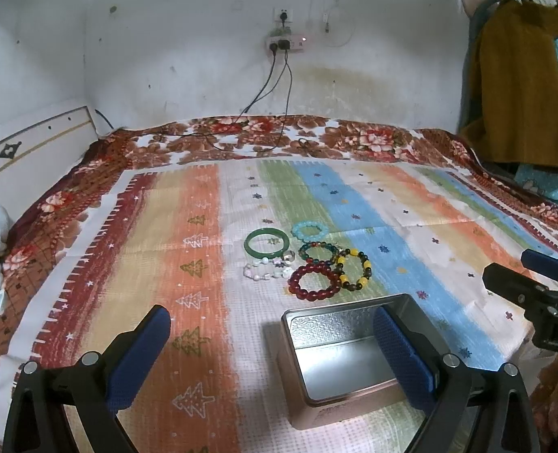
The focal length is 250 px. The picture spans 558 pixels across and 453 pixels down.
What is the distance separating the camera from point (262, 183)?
0.632m

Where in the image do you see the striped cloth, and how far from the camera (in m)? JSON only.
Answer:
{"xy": [202, 295], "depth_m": 0.305}

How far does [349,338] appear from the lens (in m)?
0.257

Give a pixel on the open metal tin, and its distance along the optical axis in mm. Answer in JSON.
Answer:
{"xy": [348, 360], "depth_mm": 236}

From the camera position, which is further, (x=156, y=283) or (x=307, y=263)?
(x=307, y=263)

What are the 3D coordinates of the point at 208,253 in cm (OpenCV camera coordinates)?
(-11.2, 4.2, 38.5)

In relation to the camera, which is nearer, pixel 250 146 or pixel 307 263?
pixel 307 263

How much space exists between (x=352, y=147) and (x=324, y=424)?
101.4 cm

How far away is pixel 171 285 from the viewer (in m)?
0.315

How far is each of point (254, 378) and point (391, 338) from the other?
0.176 meters

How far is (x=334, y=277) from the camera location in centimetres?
35.0

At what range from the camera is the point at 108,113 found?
94.0cm

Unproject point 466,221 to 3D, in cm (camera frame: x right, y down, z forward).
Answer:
(50.8, -2.0, 53.6)

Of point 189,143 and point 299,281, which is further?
point 189,143

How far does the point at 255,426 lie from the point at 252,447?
0.021 m

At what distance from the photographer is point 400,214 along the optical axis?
0.534 meters

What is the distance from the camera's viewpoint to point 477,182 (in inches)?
34.35

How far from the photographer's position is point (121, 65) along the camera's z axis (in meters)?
0.826

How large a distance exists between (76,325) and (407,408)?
402 millimetres
